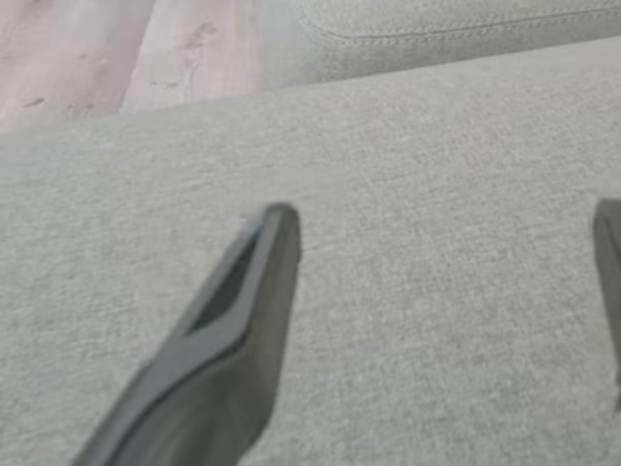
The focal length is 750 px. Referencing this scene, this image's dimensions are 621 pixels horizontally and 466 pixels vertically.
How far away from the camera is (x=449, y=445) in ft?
0.53

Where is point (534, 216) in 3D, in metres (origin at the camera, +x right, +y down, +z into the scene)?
(0.067, -0.005, 0.220)

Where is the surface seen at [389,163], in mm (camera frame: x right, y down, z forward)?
(28, -24, 261)

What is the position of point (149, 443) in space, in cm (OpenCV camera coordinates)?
(-1.4, 1.9, 7.3)

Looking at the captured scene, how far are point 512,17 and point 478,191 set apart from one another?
31.7 cm

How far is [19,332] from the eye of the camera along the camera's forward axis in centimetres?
21.7

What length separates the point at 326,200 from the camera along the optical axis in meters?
0.25

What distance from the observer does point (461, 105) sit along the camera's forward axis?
0.30 m

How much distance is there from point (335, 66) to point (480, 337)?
0.37 m

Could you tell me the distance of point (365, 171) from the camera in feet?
0.85

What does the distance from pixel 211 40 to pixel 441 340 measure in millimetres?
1384

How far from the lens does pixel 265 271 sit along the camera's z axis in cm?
9.0

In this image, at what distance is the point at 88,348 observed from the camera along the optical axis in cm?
20.7

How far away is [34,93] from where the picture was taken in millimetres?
1372

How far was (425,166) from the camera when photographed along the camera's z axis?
0.26 metres
